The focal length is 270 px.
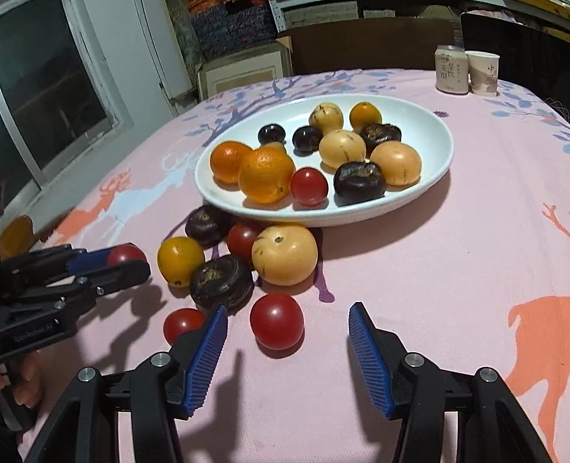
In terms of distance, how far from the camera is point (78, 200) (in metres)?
1.03

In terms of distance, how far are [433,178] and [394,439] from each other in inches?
6.26

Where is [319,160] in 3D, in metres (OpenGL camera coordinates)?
(0.035, 0.071, -0.261)

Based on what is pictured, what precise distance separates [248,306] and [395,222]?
122mm

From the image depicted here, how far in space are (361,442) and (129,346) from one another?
0.554ft

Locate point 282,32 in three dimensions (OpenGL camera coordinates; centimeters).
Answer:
(-1.6, 106.5, -113.1)

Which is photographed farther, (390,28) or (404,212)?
(390,28)

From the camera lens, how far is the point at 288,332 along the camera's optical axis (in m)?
0.13

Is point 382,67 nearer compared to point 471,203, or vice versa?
point 471,203

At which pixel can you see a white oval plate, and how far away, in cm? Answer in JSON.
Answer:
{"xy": [438, 128], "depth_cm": 21.8}

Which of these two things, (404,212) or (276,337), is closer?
(276,337)

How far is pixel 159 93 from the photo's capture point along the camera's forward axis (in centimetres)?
131.0

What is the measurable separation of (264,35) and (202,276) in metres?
1.59

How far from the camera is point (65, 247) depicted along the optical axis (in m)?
0.16

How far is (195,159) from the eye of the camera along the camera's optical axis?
1.211 ft

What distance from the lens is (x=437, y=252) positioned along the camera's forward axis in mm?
159

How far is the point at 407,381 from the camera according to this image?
0.07 meters

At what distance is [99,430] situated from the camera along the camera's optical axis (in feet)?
0.14
